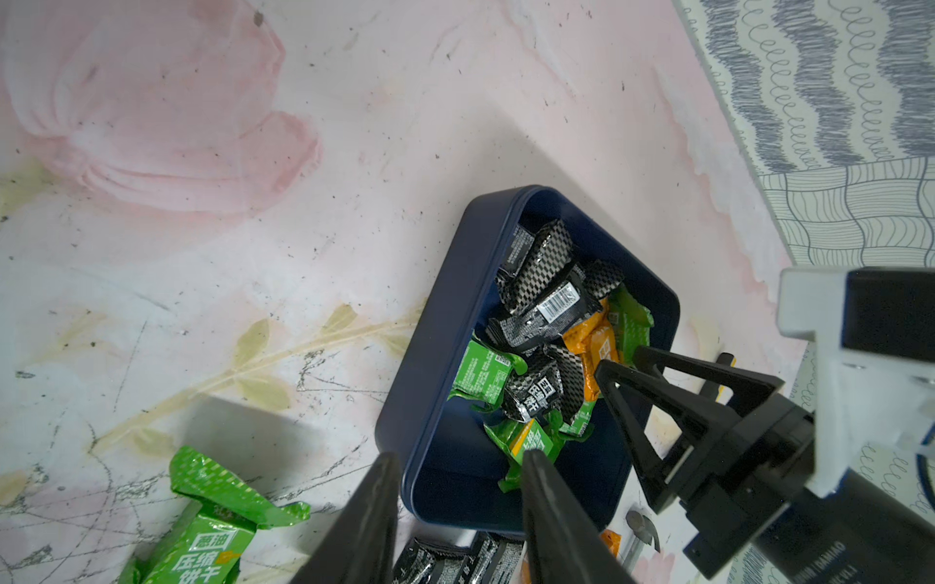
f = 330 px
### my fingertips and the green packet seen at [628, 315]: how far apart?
209 millimeters.

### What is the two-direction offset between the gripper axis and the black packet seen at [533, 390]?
Right: 54 millimeters; down: 88 millimeters.

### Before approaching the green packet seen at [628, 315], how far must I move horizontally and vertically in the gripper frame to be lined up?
Right: 131 millimeters; down: 48 millimeters.

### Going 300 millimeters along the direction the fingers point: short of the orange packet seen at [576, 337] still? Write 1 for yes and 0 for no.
0

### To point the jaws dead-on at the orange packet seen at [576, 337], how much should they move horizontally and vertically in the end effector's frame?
Right: 86 millimeters; down: 56 millimeters.

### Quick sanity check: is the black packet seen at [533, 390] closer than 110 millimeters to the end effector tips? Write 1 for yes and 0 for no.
0

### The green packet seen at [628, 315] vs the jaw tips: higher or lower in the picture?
Higher.

